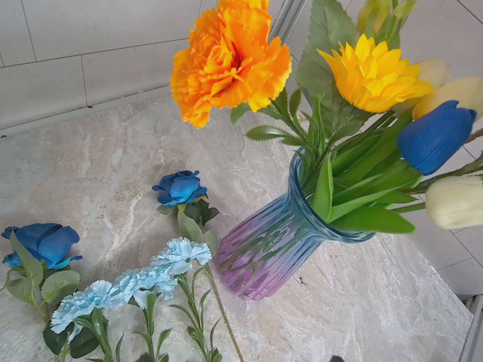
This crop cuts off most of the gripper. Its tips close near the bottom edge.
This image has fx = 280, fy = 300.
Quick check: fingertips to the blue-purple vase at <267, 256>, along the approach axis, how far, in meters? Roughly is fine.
0.20

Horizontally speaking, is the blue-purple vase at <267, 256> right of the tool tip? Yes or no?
yes

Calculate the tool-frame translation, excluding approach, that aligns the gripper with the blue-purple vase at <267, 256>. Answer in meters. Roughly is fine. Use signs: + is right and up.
(0.03, -0.11)

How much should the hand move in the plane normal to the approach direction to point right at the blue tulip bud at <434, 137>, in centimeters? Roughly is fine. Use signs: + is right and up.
(12, 4)

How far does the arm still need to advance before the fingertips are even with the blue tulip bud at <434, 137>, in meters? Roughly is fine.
0.11

